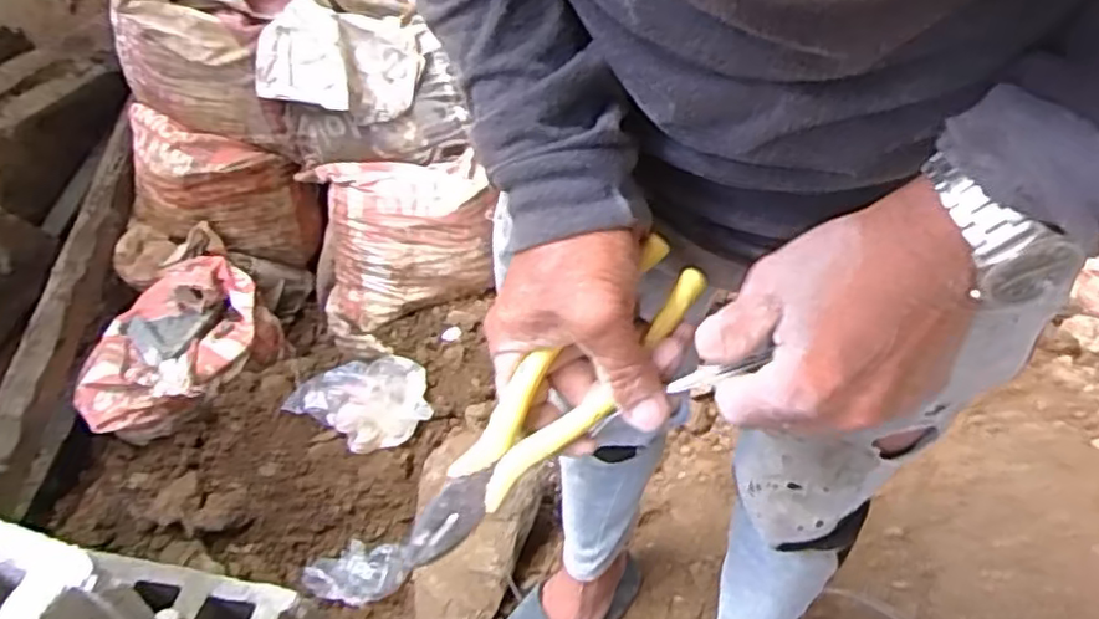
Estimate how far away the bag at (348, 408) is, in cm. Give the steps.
Edges: (281, 409), (427, 382)
True size ≈ 24.1 cm
Size in the image = √((427 − 281)² + (409 − 382)²) = 148 px
Focal length ≈ 800 px
Distance from the camera = focal length × true size / size in the image = 800 × 24.1 / 148 = 130.3 cm
